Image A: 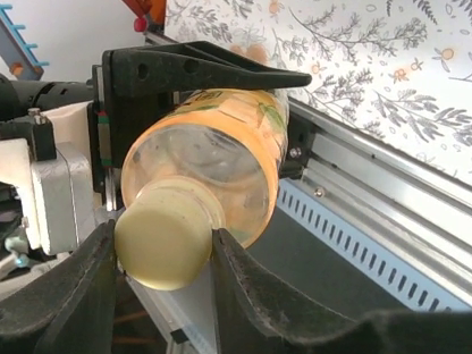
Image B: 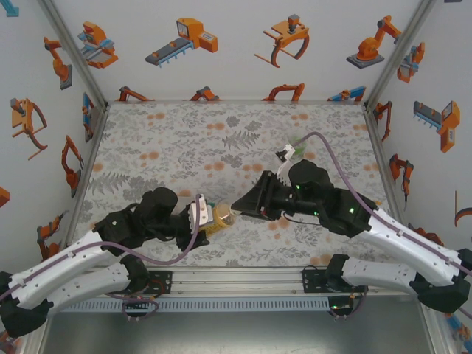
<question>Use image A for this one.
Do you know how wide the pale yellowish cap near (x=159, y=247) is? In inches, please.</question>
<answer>approximately 1.2 inches</answer>
